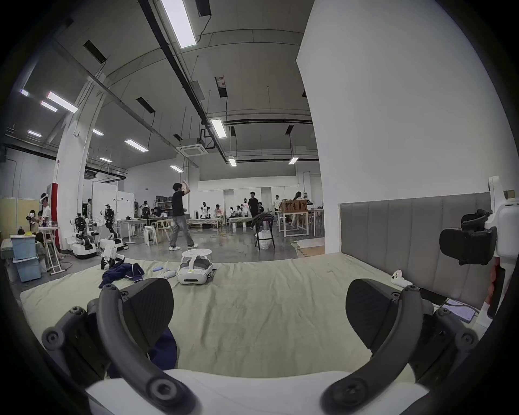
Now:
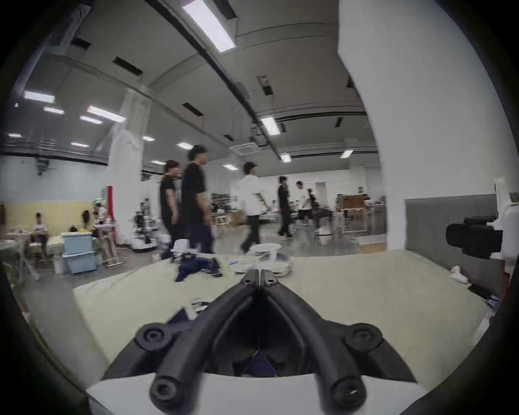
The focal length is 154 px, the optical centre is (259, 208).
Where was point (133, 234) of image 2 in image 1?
[75, 238]
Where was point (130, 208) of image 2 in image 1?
[73, 209]
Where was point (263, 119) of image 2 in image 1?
[213, 121]
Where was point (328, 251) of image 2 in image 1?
[267, 255]
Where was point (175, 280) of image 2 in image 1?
[99, 286]
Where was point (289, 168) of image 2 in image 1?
[235, 172]
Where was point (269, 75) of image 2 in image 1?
[226, 77]
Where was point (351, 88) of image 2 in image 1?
[305, 97]
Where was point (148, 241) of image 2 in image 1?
[89, 246]
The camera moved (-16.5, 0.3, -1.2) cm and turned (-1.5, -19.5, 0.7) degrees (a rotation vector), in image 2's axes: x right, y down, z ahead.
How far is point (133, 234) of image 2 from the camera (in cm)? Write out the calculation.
Same point in image 1: (75, 238)
Lens distortion: too large to triangulate
Estimated depth ≈ 285.6 cm
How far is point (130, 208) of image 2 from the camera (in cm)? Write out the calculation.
Same point in image 1: (73, 209)
Lens distortion: too large to triangulate
Estimated depth ≈ 308.3 cm
